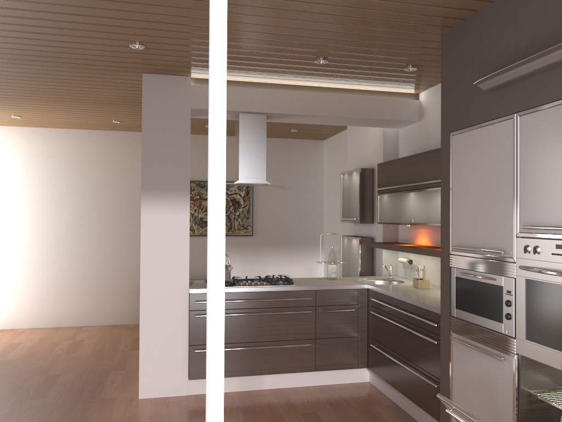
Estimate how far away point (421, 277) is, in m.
4.187
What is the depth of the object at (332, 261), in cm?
474.3
